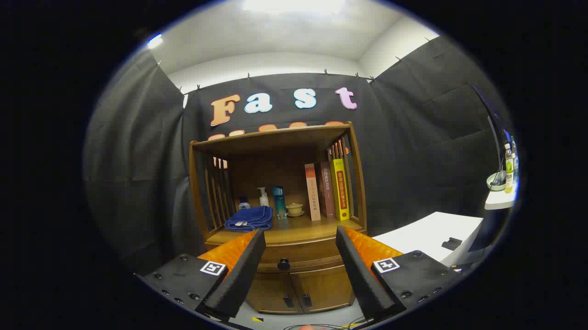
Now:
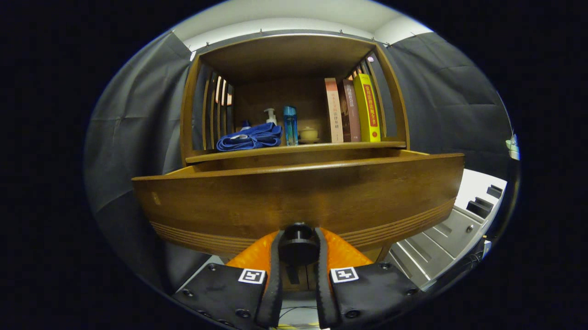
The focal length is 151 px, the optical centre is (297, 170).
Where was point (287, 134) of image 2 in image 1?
[277, 208]
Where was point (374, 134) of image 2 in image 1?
[343, 214]
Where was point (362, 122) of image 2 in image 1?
[336, 203]
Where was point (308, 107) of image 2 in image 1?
[293, 181]
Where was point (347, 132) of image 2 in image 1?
[324, 210]
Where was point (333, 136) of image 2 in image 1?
[312, 216]
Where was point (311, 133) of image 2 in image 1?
[296, 210]
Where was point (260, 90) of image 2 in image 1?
[252, 165]
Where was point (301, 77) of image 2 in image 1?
[286, 152]
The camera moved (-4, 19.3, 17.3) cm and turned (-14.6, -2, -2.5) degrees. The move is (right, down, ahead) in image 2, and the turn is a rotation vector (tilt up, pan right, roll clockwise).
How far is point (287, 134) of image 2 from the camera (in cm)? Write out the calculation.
In image 1: (277, 208)
Lens distortion: too large to triangulate
Depth by eye ~ 59.2 cm
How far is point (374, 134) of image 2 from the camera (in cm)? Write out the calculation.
In image 1: (343, 214)
Lens distortion: too large to triangulate
Depth by eye ~ 41.1 cm
